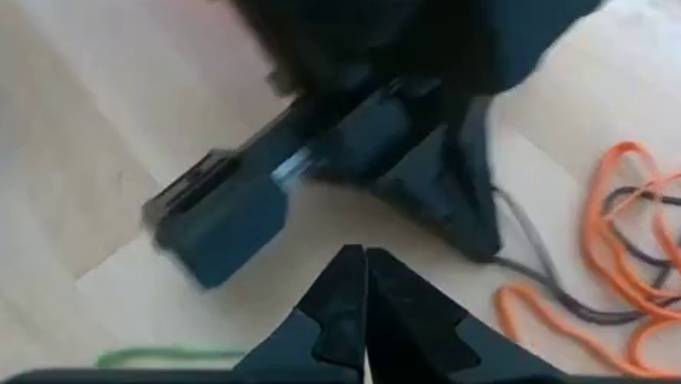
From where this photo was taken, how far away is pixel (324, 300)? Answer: 7.7 cm.
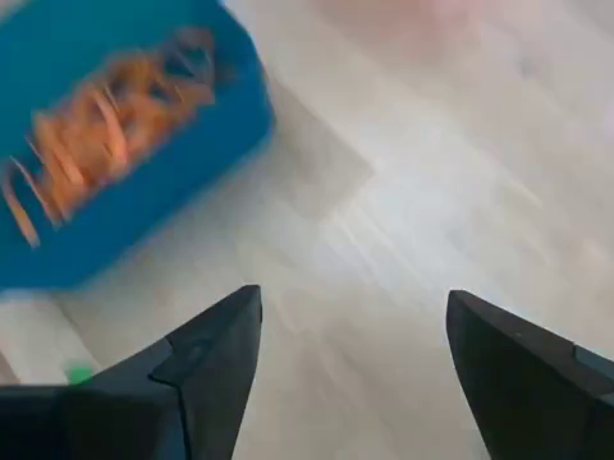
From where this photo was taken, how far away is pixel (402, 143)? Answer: 22.9 cm.
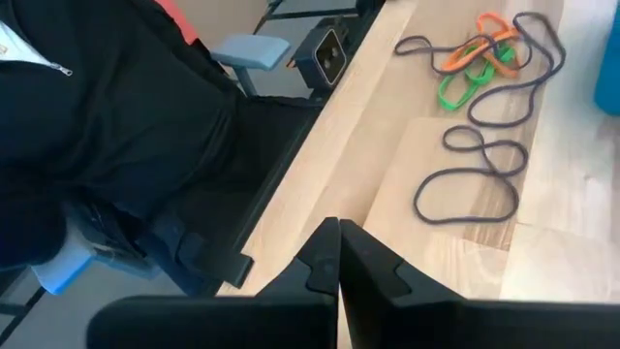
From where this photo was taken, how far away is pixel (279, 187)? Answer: 28.9 cm.
